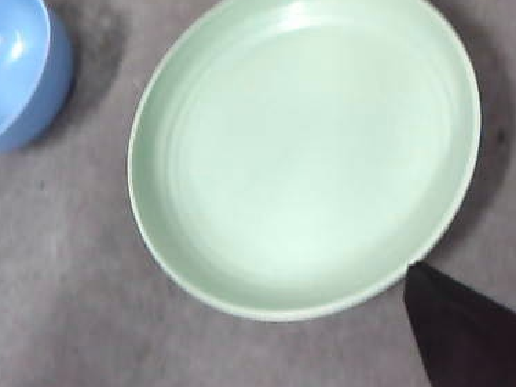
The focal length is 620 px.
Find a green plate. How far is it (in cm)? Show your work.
Position in the image: (308, 121)
Opposite edges: (172, 276), (436, 11)
Size in pixels = sqrt((436 - 172)^2 + (276 - 11)^2) = 374 px
Physical size ≈ 19.4 cm
Distance from the camera = focal length * physical size / size in pixels = 620 * 19.4 / 374 = 32.2 cm
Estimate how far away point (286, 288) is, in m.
0.320
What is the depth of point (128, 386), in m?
0.361
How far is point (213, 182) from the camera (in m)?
0.369
